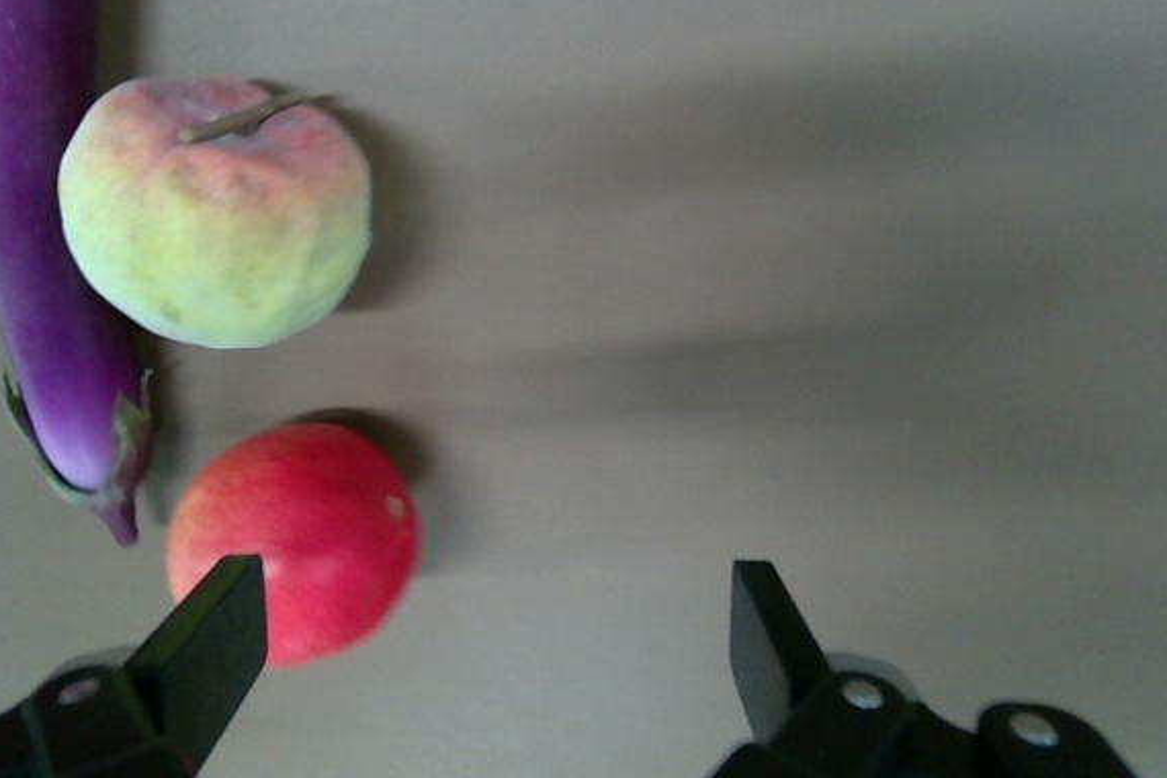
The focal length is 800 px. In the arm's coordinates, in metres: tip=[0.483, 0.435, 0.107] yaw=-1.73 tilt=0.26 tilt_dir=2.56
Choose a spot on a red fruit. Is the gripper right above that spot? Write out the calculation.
Red fruit: at (310, 496)
Spot straight below the gripper: (558, 347)
Error right in the picture ≈ -0.072 m
Error up in the picture ≈ -0.030 m
Picture right, in the arm's axes = (cos(yaw), sin(yaw)) = (cos(-1.73), sin(-1.73)) = (-0.159, -0.987)
Picture up, in the arm's axes = (-sin(yaw), cos(yaw)) = (0.987, -0.159)
Move = error right × picture right + error up × picture up = -0.072 × (-0.159, -0.987) + (-0.030) × (0.987, -0.159) = (-0.018, 0.076) m
Target = tip + move = (0.483, 0.435) + (-0.018, 0.076) = (0.465, 0.511) m
Length of the move = √((-0.018)² + 0.076²) = 0.078 m
Lined up (within 0.02 m)? 0.078 ≥ 0.02, so no
